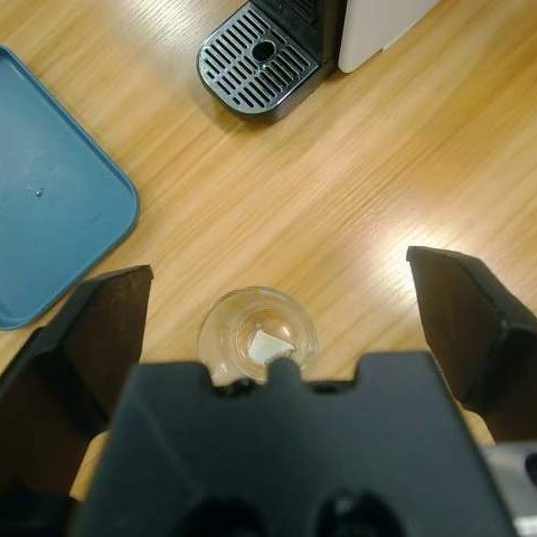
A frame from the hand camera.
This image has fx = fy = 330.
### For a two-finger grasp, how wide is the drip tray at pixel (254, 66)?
Approximately 3.2 inches.

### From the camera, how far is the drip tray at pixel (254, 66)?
Approximately 10.3 inches.

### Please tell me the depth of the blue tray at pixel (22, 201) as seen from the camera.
Approximately 11.3 inches.

